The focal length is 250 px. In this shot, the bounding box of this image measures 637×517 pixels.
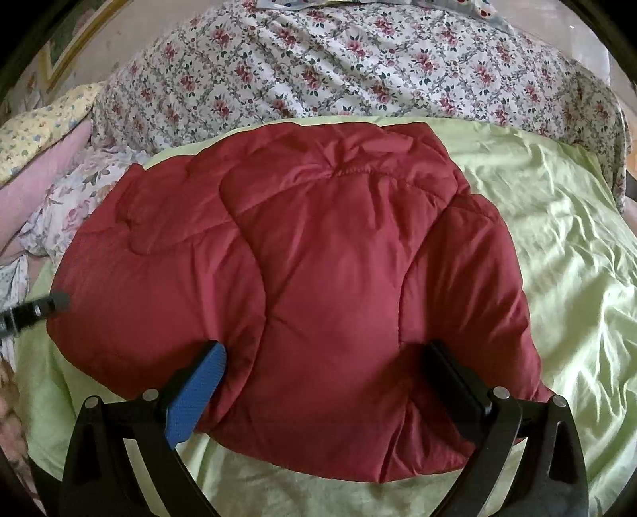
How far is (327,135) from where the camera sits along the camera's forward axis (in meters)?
0.182

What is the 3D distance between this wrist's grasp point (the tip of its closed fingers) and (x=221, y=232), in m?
0.087

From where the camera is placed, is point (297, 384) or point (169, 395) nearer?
point (169, 395)

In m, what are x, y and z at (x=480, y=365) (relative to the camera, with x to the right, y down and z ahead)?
(0.072, 0.043, 0.089)

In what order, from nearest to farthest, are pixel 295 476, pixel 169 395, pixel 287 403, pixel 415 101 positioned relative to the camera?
pixel 169 395 < pixel 287 403 < pixel 295 476 < pixel 415 101

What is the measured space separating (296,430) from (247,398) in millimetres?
26

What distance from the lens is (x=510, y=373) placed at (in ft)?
0.255

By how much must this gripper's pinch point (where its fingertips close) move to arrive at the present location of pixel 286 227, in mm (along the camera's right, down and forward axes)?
(-21, -61, 1)

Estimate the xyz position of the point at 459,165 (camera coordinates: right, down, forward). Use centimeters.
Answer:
(20.5, -16.1, 30.4)

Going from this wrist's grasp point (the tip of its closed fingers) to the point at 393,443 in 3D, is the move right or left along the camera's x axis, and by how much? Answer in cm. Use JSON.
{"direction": "right", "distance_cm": 2.8}

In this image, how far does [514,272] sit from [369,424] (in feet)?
0.340

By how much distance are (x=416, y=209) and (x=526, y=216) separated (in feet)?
0.696

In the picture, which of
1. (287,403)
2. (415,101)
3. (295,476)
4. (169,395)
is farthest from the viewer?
(415,101)

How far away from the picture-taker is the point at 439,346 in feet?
0.303

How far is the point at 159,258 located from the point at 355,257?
0.123m

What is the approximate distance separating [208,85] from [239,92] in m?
0.082

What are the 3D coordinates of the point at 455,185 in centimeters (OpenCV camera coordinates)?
(9.7, -6.3, 15.3)

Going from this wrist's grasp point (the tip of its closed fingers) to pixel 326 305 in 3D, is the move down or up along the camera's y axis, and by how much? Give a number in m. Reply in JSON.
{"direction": "up", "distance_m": 0.022}

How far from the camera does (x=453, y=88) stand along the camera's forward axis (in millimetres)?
362

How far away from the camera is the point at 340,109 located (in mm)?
437

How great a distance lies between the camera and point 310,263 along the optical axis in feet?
0.384

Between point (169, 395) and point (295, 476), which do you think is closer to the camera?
point (169, 395)

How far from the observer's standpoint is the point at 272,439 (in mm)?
85

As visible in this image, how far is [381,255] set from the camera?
0.119m

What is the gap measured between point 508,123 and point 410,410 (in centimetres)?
63.5

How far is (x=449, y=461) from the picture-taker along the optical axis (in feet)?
0.230

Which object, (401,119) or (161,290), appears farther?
(401,119)
